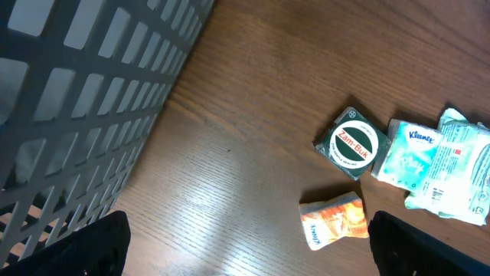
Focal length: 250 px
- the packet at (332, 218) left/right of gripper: right
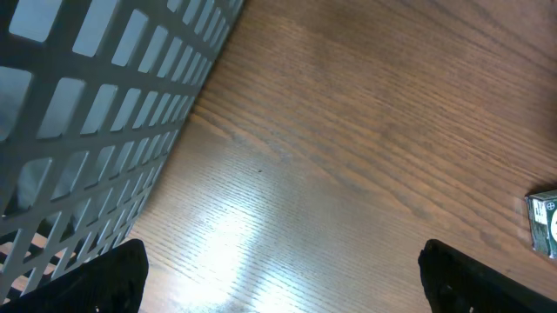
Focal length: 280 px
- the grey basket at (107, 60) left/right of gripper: left
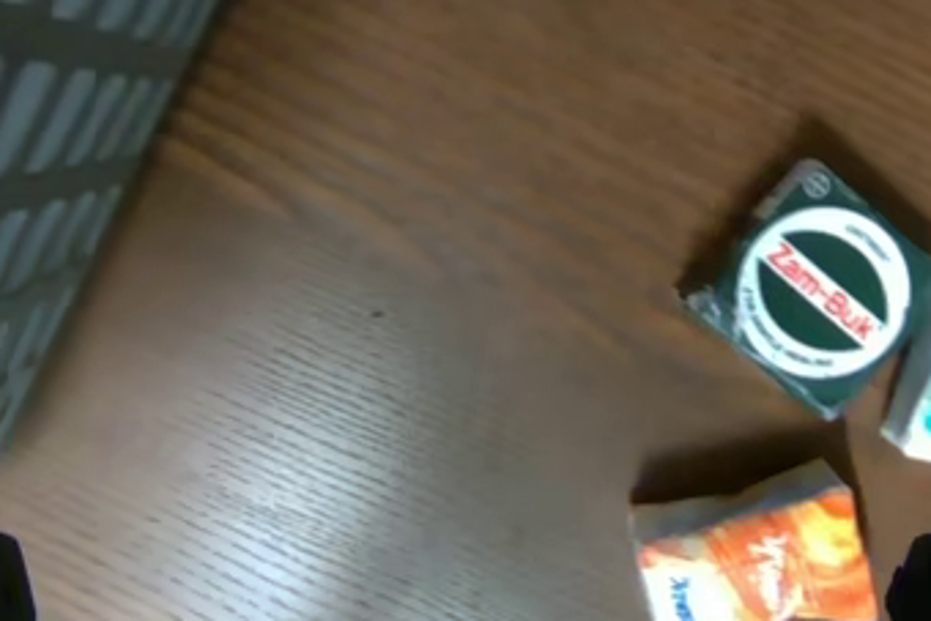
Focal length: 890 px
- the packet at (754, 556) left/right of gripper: right
